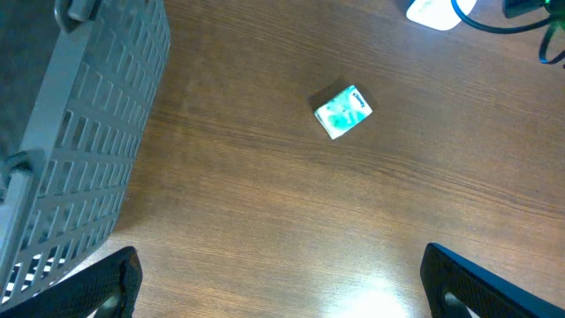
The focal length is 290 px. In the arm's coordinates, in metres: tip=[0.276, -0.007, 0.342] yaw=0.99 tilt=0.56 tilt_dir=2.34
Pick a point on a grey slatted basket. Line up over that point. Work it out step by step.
Grey slatted basket: pixel (64, 194)
Where the gripper would land: (251, 200)
Offset right in the image ≈ -0.161 m
Offset up in the image ≈ 0.016 m
Image right, in the arm's axes = (cos(yaw), sin(yaw)) = (cos(0.99), sin(0.99)) = (0.549, 0.836)
Image up, in the arm's axes = (-sin(yaw), cos(yaw)) = (-0.836, 0.549)
Move = offset right × image right + offset up × image up = -0.161 × (0.549, 0.836) + 0.016 × (-0.836, 0.549) = (-0.102, -0.126) m
Target = tip + move = (0.276, -0.007) + (-0.102, -0.126) = (0.174, -0.133) m
Length of the move = √((-0.102)² + (-0.126)²) = 0.162 m
Lined up before the move (within 0.02 m)? 0.162 ≥ 0.02, so no
